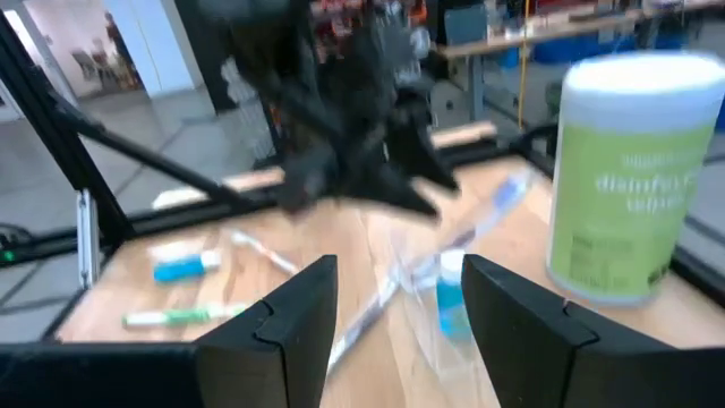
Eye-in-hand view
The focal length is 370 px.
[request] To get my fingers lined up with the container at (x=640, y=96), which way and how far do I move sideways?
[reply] About 0.183 meters to the right.
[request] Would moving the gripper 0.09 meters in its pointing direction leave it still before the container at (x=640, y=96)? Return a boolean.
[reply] true
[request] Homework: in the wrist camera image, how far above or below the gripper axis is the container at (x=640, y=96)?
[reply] I'd say 0.038 meters up.
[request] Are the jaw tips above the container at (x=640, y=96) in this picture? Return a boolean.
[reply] False.
